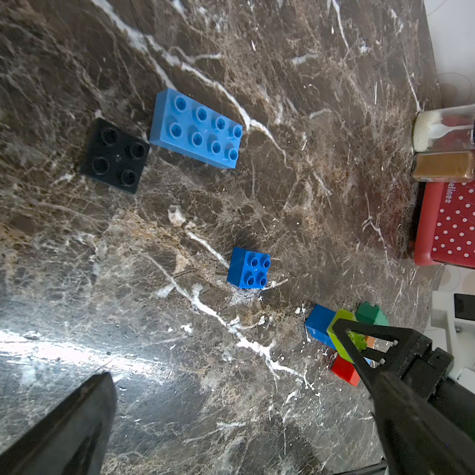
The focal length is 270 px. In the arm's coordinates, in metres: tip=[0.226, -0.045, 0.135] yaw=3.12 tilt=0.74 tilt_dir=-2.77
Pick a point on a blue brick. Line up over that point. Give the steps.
Blue brick: pixel (193, 131)
Going straight down, the gripper lands at: (127, 283)
Offset right in the picture ≈ 0.047 m
Offset up in the picture ≈ 0.098 m
Picture right, in the arm's axes = (cos(yaw), sin(yaw)) = (cos(3.12), sin(3.12)) = (-1.000, 0.022)
Picture up, in the arm's axes = (-sin(yaw), cos(yaw)) = (-0.022, -1.000)
Move = offset right × picture right + offset up × picture up = 0.047 × (-1.000, 0.022) + 0.098 × (-0.022, -1.000) = (-0.049, -0.097) m
New position = tip + move = (0.226, -0.045) + (-0.049, -0.097) = (0.177, -0.142) m
Length of the move = √((-0.049)² + (-0.097)²) = 0.109 m
Lined up to begin with (within 0.02 m)? 0.109 ≥ 0.02, so no
